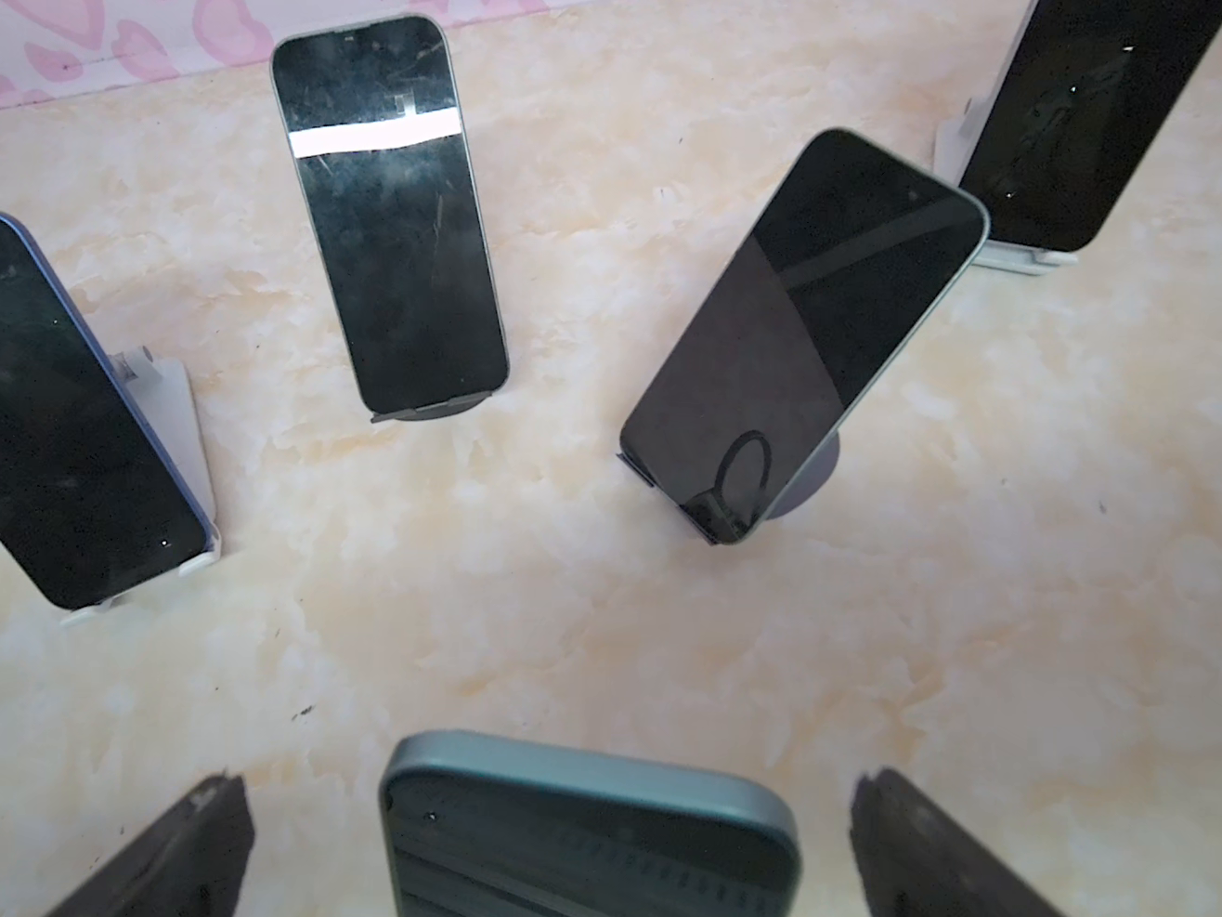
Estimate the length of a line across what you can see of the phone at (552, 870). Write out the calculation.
Physical span ≈ 7.1 cm
Edges: (391, 870), (799, 870)
Span in the image = 799 - 391 = 408 px
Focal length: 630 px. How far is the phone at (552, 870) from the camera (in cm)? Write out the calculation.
Depth = focal length * physical span / span in the image = 630 * 7.1 / 408 = 11.0 cm
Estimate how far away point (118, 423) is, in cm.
25.5
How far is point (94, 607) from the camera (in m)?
0.276
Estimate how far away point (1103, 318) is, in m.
0.319
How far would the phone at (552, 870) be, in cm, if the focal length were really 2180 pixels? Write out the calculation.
Depth = focal length * physical span / span in the image = 2180 * 7.1 / 408 = 37.9 cm
